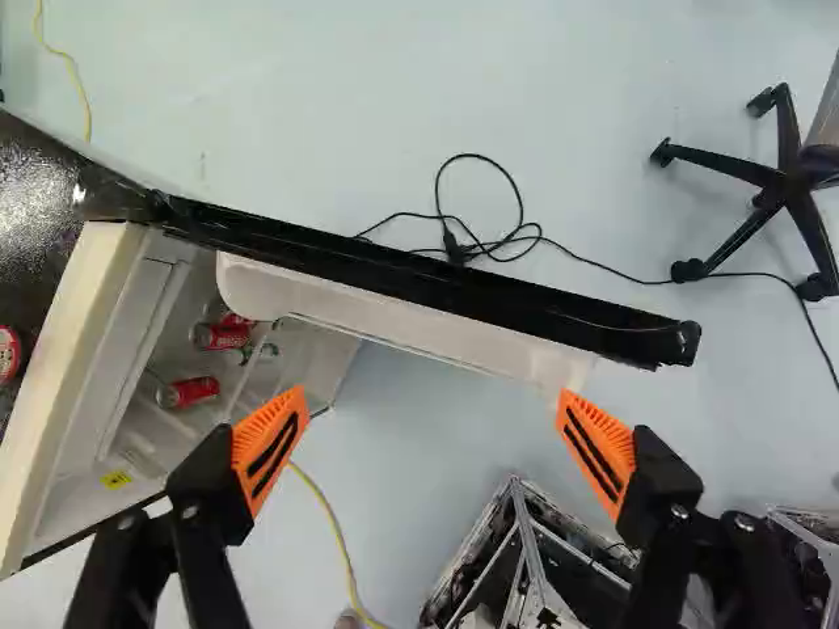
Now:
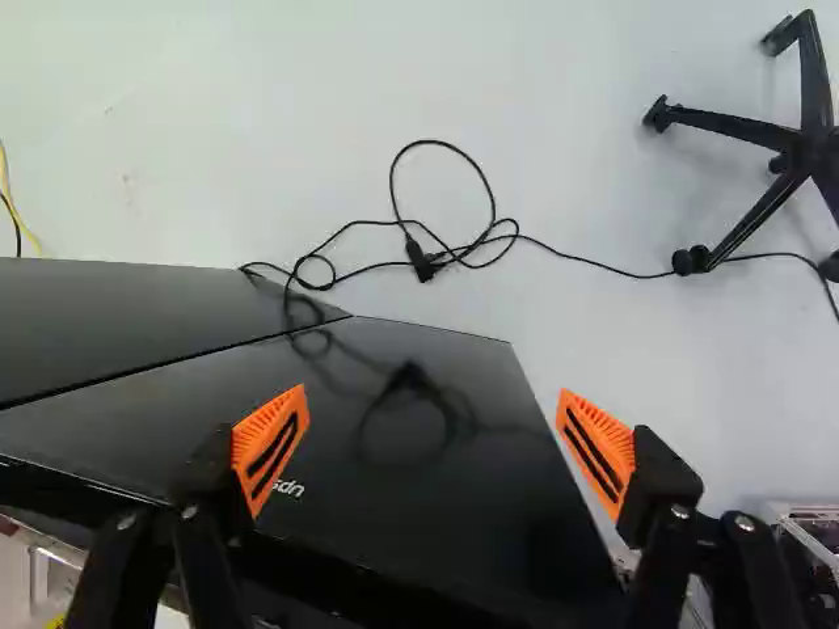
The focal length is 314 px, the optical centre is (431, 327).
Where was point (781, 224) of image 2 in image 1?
[764, 249]
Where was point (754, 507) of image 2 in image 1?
[744, 508]
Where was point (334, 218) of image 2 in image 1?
[383, 208]
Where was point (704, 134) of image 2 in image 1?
[702, 170]
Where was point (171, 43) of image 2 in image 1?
[265, 55]
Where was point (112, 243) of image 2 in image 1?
hidden
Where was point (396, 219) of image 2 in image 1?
[437, 214]
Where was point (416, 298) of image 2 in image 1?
hidden
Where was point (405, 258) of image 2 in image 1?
[441, 247]
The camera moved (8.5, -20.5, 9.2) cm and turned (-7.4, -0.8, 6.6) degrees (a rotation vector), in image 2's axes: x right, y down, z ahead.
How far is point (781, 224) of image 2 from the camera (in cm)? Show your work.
In image 1: (764, 249)
Lens distortion: too large to triangulate
Depth by eye ~ 78.2 cm
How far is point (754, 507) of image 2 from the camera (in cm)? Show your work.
In image 1: (744, 508)
Lens distortion: too large to triangulate
Depth by eye ~ 86.7 cm
